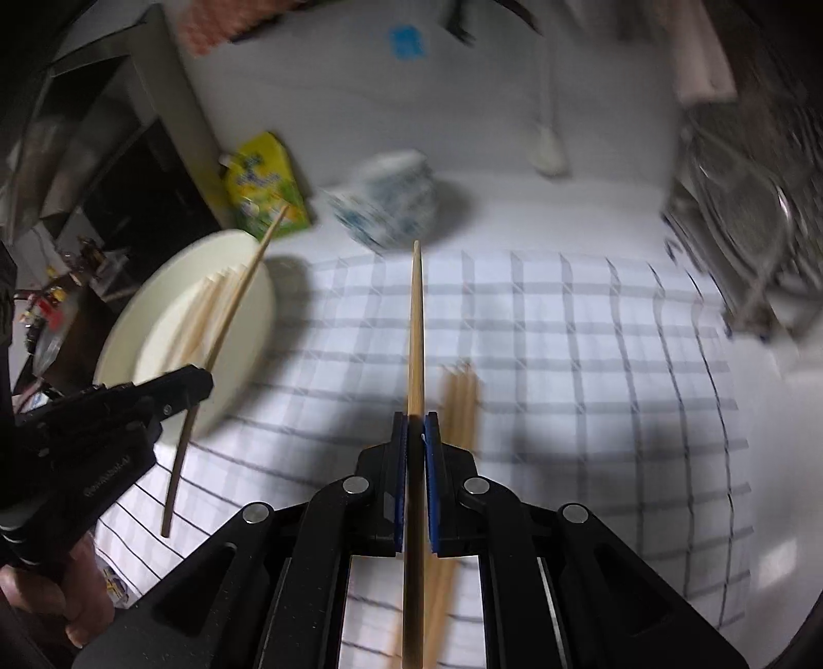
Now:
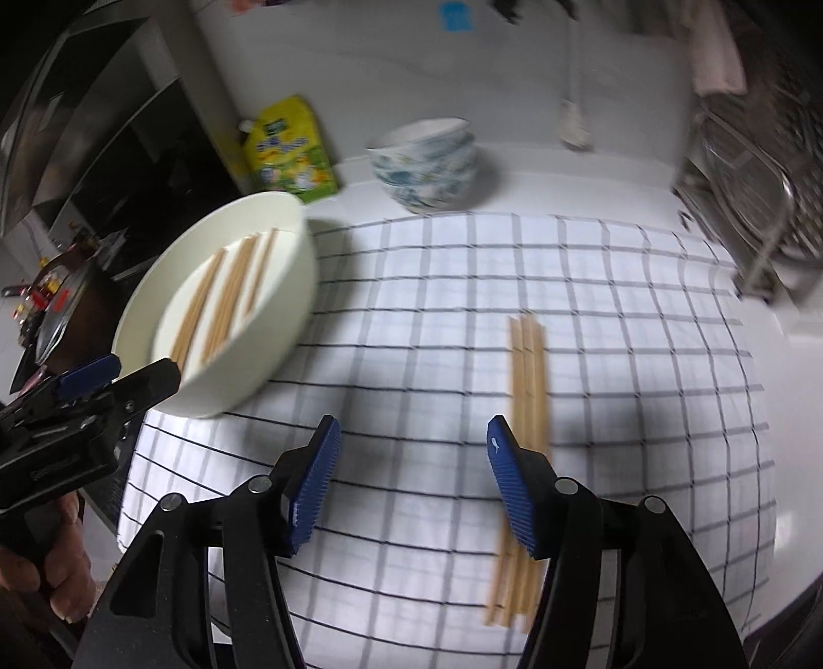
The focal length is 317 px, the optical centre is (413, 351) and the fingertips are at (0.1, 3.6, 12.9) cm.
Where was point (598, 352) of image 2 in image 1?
[541, 411]
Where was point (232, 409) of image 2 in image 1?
[196, 440]
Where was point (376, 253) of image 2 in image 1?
[328, 294]
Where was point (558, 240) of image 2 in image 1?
[512, 279]
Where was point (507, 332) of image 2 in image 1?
[441, 385]
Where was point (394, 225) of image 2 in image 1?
[347, 265]
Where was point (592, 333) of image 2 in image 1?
[538, 386]
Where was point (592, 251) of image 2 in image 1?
[551, 290]
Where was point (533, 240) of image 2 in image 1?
[485, 279]
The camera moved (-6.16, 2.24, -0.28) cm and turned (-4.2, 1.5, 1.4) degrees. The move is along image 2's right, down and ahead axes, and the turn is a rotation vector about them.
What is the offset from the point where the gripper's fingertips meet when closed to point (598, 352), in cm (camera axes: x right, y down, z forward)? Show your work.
Match in image 1: (541, 411)
Lens distortion: too large to triangulate
Depth by eye ≈ 23.0 cm
Right of the camera ≈ 15.3 cm
Down from the camera ≈ 0.1 cm
Offset = (right, down, depth) - fingertips = (15.3, 0.1, 23.0) - (0.1, 3.6, 12.9) = (15.2, -3.5, 10.1) cm
Would the fingertips close on that exact spot? no
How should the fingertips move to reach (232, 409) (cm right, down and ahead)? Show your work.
Match in image 1: (196, 440)
Lens distortion: too large to triangulate
Depth by eye ≈ 26.8 cm
Right of the camera ≈ -17.6 cm
Down from the camera ≈ 5.7 cm
Offset = (right, down, depth) - fingertips = (-17.6, 5.7, 26.8) - (0.1, 3.6, 12.9) = (-17.7, 2.1, 13.9) cm
Would the fingertips close on that exact spot? no
